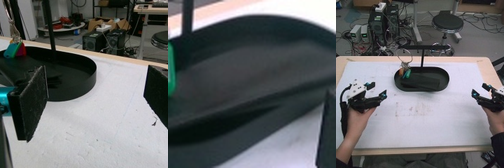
camera distance: the surface at (x=278, y=95) less than the surface at (x=246, y=7)?
Yes
please estimate depth for the surface at (x=244, y=19)
18.7 inches
Check whether the surface at (x=237, y=113) lies at a greater depth than the surface at (x=312, y=71).
No
I'd like the distance from the camera to the surface at (x=175, y=156).
10.3 inches
please estimate depth for the surface at (x=244, y=110)
11.8 inches
